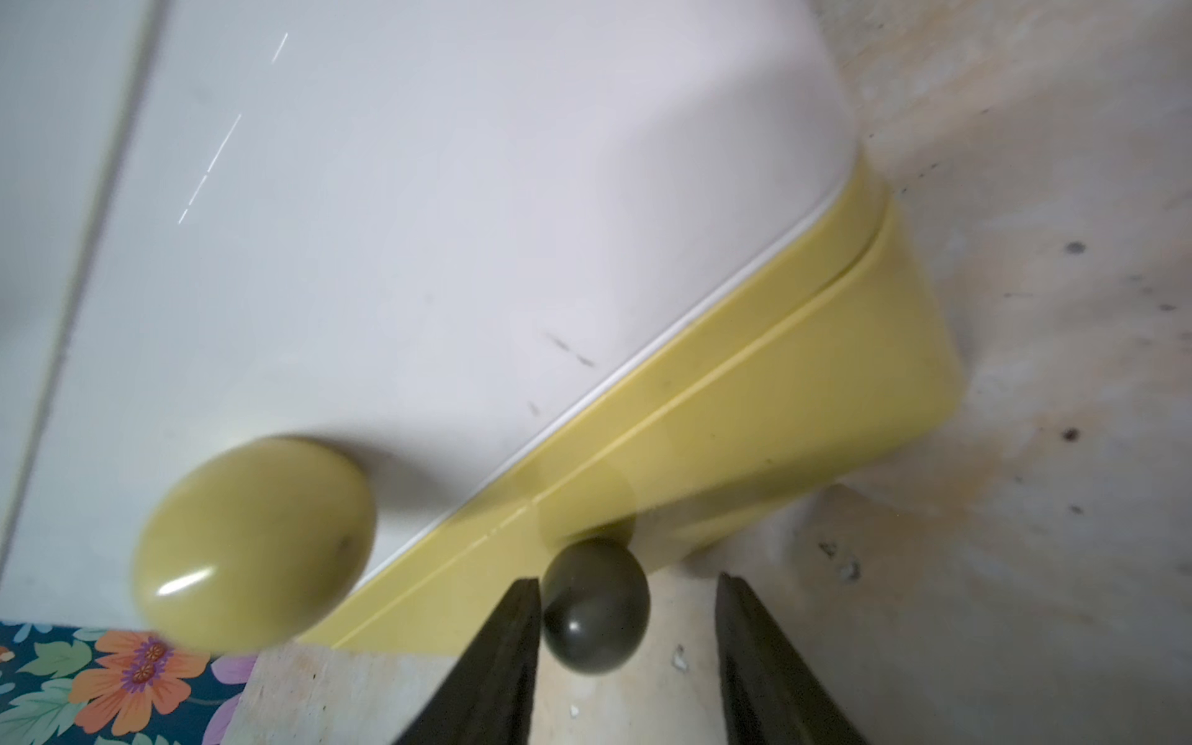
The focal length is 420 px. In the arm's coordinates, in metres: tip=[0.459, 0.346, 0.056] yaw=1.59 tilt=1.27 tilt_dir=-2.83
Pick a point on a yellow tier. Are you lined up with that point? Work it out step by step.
Yellow tier: at (742, 400)
Going straight down, the gripper lands at: (617, 600)
Offset right in the image ≈ 0.045 m
Offset up in the image ≈ 0.022 m
Image right, in the arm's axes = (cos(yaw), sin(yaw)) = (cos(1.59), sin(1.59)) = (-0.019, 1.000)
Image up, in the arm's axes = (-sin(yaw), cos(yaw)) = (-1.000, -0.019)
Move = offset right × image right + offset up × image up = 0.045 × (-0.019, 1.000) + 0.022 × (-1.000, -0.019) = (-0.023, 0.045) m
Target = tip + move = (0.459, 0.346) + (-0.023, 0.045) = (0.436, 0.391) m
Distance to move = √((-0.023)² + 0.045²) = 0.051 m
Lined up (within 0.02 m)? 0.051 ≥ 0.02, so no
